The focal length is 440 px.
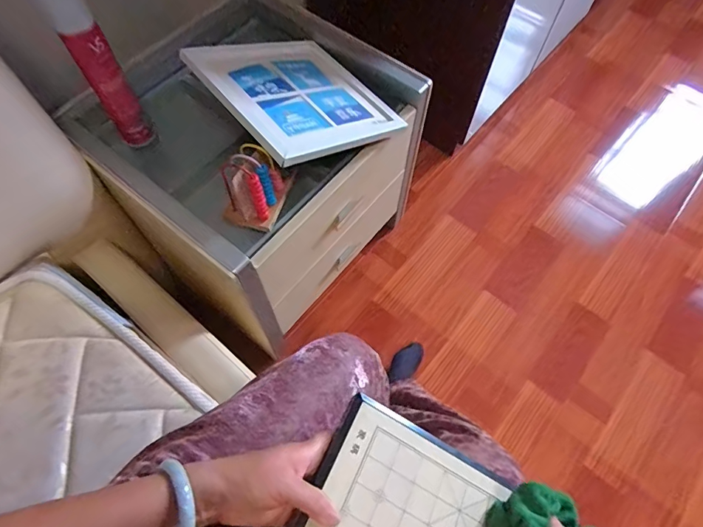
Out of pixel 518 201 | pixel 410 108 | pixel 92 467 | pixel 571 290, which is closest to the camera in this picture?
pixel 92 467

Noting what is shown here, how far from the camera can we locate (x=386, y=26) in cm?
107.2

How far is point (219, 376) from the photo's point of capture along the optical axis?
29.25 inches

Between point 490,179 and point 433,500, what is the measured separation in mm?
1075

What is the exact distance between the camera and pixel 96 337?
1.955ft

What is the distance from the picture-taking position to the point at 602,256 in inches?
48.14

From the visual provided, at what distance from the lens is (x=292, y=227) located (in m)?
0.711

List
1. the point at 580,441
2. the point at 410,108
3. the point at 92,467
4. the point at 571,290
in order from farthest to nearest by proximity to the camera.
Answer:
the point at 571,290 → the point at 580,441 → the point at 410,108 → the point at 92,467

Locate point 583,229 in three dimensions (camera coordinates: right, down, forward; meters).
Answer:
(0.670, -0.099, 1.270)

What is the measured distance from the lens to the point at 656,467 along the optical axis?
0.988m

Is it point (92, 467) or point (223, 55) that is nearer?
point (92, 467)

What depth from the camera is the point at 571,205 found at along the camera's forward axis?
4.277 ft

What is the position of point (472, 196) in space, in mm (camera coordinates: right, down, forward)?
(356, -197, 1292)

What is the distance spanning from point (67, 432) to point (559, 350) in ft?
3.336

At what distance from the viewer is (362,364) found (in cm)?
56.2

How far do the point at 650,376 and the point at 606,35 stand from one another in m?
1.233

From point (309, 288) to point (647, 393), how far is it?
2.754ft

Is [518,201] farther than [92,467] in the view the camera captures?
Yes

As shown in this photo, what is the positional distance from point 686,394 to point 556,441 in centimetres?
34.3

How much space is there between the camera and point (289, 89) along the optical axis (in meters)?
0.745

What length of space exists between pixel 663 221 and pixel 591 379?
594 millimetres

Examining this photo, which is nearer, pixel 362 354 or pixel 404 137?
pixel 362 354

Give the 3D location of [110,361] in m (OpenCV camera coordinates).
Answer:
(-0.320, 0.130, 0.583)
